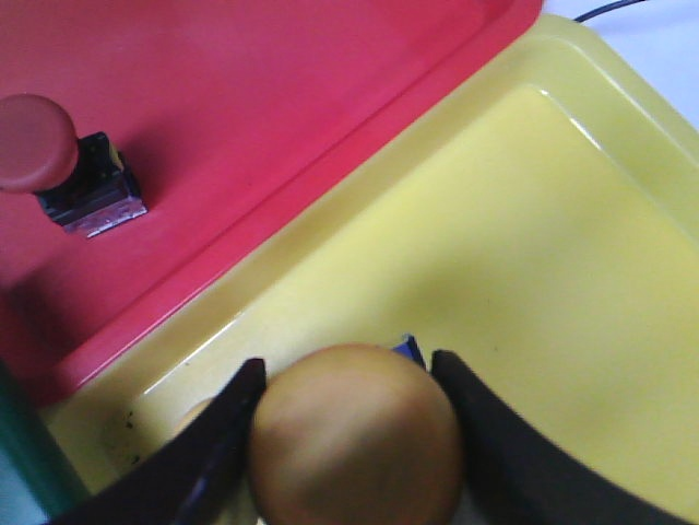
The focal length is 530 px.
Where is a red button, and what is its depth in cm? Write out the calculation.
Position in the image: (37, 130)
Opposite edges: (38, 96), (38, 190)
Size in the image = 190 - 96 = 94 px
Physical size ≈ 3.4 cm
Distance from the camera = focal length · physical size / size in the image = 530 · 3.4 / 94 = 19.2 cm
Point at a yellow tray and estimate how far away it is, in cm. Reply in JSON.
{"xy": [520, 232], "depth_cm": 26.1}
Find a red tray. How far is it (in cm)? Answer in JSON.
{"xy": [238, 106], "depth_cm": 27.9}
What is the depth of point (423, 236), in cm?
25.9
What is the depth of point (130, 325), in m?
0.212
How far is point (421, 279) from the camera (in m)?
0.255
